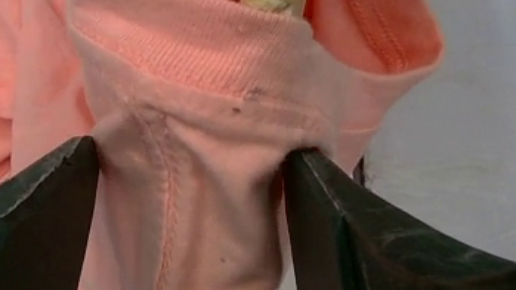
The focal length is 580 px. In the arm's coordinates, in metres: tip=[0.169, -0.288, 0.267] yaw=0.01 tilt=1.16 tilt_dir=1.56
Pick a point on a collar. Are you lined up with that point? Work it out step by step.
Collar: at (176, 39)
Going straight down, the gripper lands at: (188, 152)
Offset right in the picture ≈ -0.003 m
Offset up in the picture ≈ 0.019 m
Picture right, in the arm's axes = (cos(yaw), sin(yaw)) = (cos(0.01), sin(0.01)) = (1.000, 0.010)
Picture up, in the arm's axes = (-sin(yaw), cos(yaw)) = (-0.010, 1.000)
Move = offset right * picture right + offset up * picture up = -0.003 * (1.000, 0.010) + 0.019 * (-0.010, 1.000) = (-0.003, 0.019) m
Target = tip + move = (0.169, -0.288) + (-0.003, 0.019) = (0.166, -0.269) m
Length of the move = sqrt((-0.003)^2 + 0.019^2) = 0.019 m
Lined up (within 0.02 m)? 0.019 < 0.02, so yes
